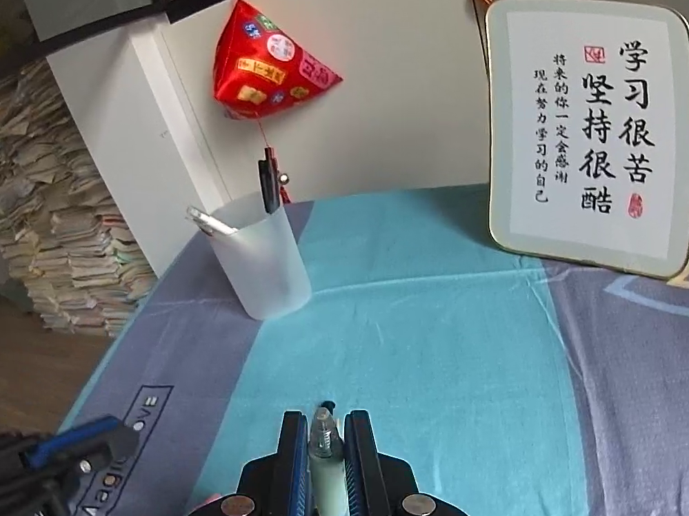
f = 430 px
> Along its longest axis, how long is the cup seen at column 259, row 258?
about 113 mm
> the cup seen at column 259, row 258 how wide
about 65 mm
